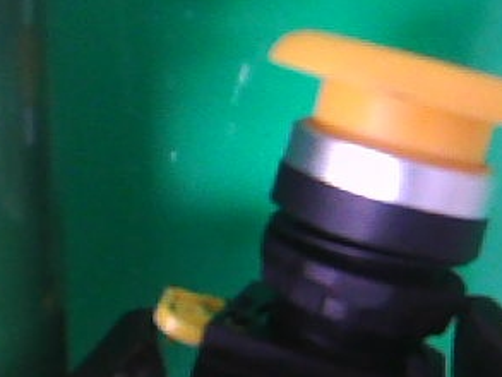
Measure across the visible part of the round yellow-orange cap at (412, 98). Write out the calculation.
True size ~ 1.1 cm
Edges: (398, 152), (423, 56)
Apparent size = sqrt((423 - 398)**2 + (152 - 56)**2) = 99 px
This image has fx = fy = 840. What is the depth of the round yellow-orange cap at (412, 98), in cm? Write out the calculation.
Distance = focal length * true size / apparent size = 840 * 1.1 / 99 = 9.3 cm
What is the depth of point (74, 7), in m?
0.149
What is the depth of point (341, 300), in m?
0.094
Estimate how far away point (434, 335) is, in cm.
10.5
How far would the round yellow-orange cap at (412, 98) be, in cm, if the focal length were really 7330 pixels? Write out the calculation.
Distance = focal length * true size / apparent size = 7330 * 1.1 / 99 = 81.4 cm
